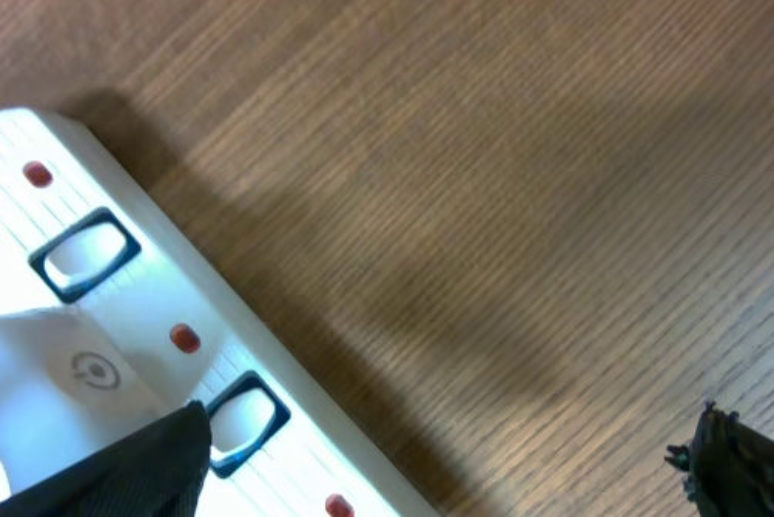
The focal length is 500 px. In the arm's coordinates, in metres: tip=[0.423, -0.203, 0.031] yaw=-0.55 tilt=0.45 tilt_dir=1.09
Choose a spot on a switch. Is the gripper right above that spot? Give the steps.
Switch: at (88, 252)
Where the gripper would land: (456, 382)
Gap right in the image ≈ -0.087 m
Gap up in the image ≈ 0.035 m
Image right, in the arm's axes = (cos(yaw), sin(yaw)) = (cos(-0.55), sin(-0.55)) = (0.853, -0.523)
Image up, in the arm's axes = (-sin(yaw), cos(yaw)) = (0.523, 0.853)
Move = gap right × image right + gap up × image up = -0.087 × (0.853, -0.523) + 0.035 × (0.523, 0.853) = (-0.056, 0.075) m
Target = tip + move = (0.423, -0.203) + (-0.056, 0.075) = (0.367, -0.128) m
Distance to move = √((-0.056)² + 0.075²) = 0.094 m
Lined up (within 0.02 m)? 0.094 ≥ 0.02, so no
